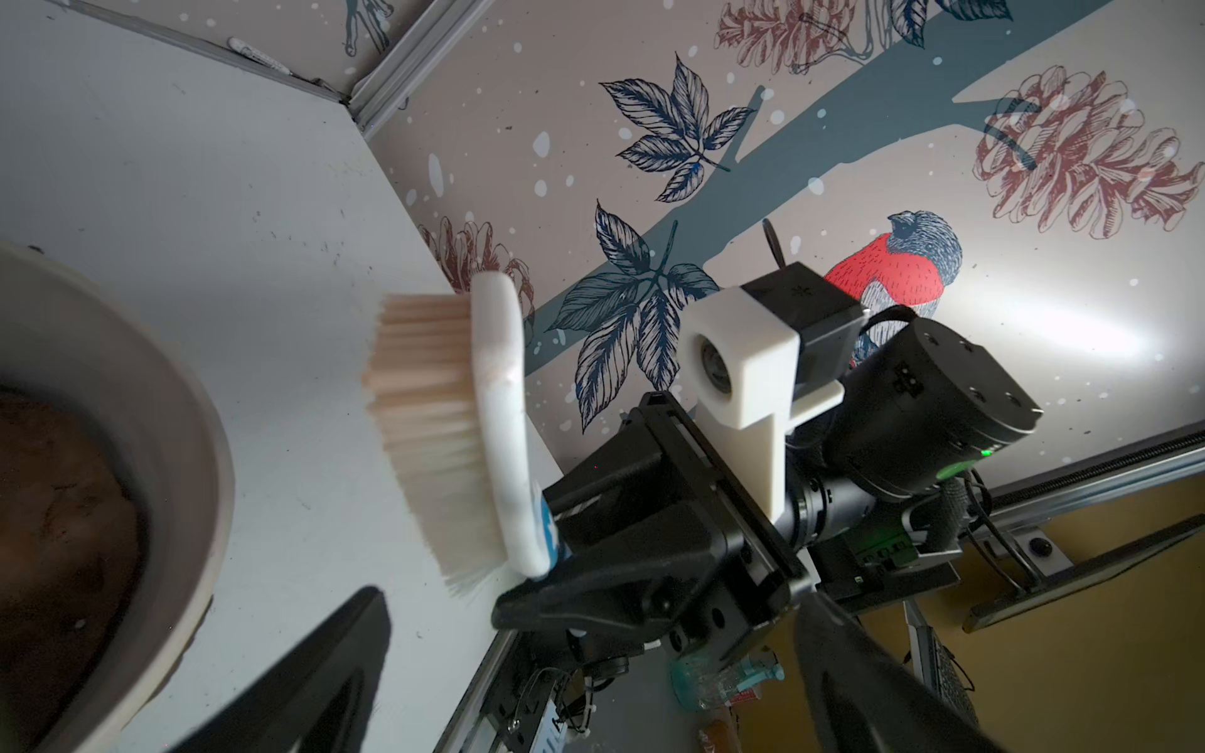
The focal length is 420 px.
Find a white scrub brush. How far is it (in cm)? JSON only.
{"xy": [496, 423], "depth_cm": 8.1}
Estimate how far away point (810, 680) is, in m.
0.090
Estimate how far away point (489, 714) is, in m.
0.420
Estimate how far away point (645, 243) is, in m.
0.679
